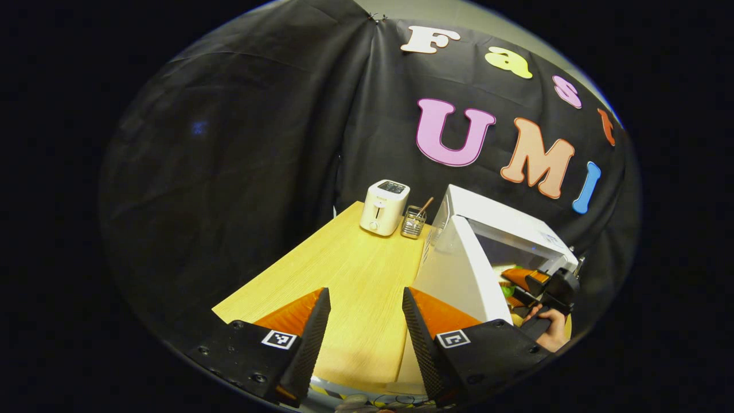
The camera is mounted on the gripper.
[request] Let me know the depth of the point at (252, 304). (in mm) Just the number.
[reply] 263
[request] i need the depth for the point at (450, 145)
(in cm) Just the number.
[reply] 64
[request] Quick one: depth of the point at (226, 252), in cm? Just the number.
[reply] 42
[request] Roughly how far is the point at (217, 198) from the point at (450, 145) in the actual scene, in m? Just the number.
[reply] 0.82
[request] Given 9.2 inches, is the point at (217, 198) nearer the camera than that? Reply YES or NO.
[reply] NO
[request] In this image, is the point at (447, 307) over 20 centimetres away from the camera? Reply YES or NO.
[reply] NO
